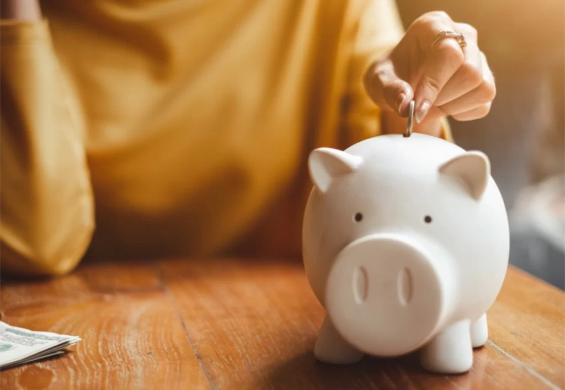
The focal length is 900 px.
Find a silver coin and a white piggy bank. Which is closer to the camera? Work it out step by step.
Silver coin: at (410, 119), depth ≈ 56.4 cm
White piggy bank: at (404, 250), depth ≈ 50.0 cm
Comparison: 50.0 < 56.4
Closer: white piggy bank
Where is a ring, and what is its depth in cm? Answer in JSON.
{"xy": [451, 35], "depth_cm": 59.5}
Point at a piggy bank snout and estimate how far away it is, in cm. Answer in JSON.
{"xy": [387, 294], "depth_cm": 50.7}
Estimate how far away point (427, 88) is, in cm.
57.6
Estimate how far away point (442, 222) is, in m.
0.512
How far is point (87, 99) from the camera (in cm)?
80.8
